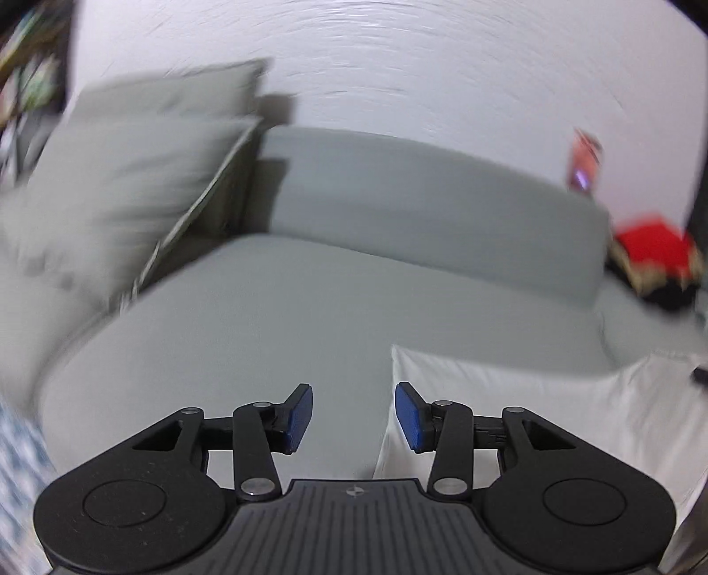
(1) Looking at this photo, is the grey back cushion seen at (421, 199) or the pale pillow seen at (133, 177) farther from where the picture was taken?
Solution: The grey back cushion.
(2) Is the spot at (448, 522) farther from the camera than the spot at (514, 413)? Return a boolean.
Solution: False
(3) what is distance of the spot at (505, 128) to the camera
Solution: 643 millimetres.
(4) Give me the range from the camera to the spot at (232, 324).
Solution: 421 millimetres.
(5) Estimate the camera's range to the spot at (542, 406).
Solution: 357 millimetres.
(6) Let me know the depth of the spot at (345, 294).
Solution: 521 millimetres.
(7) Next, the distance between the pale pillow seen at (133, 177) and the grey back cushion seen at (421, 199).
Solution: 581 millimetres.
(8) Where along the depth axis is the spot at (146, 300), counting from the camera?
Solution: 435 millimetres.
